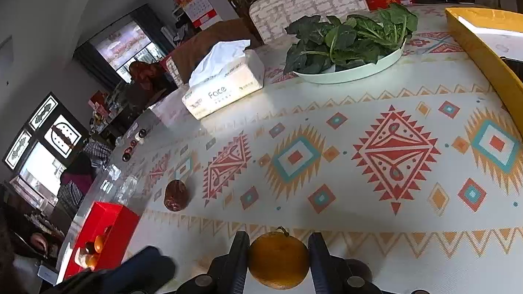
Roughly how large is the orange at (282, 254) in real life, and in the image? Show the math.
Real size ~ 3.0 cm
Endpoints: (260, 283), (296, 237)
Size in pixels = sqrt((296 - 260)**2 + (283 - 237)**2) = 58 px
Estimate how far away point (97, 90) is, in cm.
376.5
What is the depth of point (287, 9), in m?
0.619
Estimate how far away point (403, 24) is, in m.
0.181
